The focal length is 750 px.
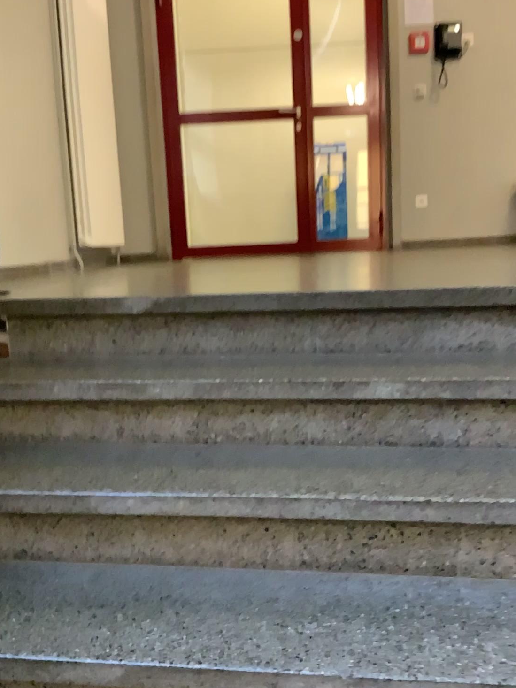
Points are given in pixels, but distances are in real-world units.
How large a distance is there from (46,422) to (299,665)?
1.00 m

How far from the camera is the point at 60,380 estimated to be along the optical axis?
6.09ft

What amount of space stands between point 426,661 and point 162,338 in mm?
1120

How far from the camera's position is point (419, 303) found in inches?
78.3

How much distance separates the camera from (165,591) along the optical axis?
141 cm

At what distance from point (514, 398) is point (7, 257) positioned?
269 centimetres

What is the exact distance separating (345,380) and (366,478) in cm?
25

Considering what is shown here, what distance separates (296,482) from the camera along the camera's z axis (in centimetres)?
153

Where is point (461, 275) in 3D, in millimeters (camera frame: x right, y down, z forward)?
(607, -206, 2257)

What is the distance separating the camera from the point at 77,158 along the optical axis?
178 inches

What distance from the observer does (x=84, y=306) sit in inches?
86.9

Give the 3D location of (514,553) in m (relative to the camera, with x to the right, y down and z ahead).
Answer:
(0.47, 0.39, 1.40)

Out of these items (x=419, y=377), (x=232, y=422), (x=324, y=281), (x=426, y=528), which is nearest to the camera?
(x=426, y=528)

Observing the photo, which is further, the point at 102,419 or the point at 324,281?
the point at 324,281

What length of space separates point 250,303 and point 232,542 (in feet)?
2.65

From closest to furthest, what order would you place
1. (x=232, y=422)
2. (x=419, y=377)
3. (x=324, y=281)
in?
(x=419, y=377) → (x=232, y=422) → (x=324, y=281)

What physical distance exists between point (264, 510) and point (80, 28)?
155 inches

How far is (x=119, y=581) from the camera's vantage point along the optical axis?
145 centimetres

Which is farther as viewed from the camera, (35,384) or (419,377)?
(35,384)

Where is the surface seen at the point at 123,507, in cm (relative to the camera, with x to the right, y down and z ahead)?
(-27, 33, 151)

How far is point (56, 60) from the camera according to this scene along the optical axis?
14.3 ft

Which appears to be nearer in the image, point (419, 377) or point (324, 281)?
point (419, 377)

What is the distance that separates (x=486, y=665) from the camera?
1.14m
